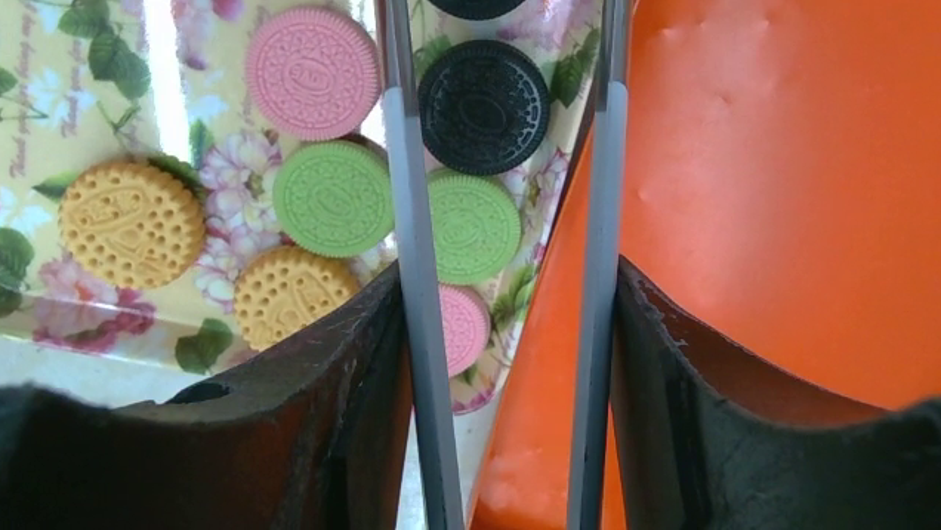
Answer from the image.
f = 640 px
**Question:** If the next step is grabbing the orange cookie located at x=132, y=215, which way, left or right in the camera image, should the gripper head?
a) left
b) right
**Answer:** a) left

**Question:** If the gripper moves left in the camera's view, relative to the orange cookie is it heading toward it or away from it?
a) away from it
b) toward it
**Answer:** b) toward it

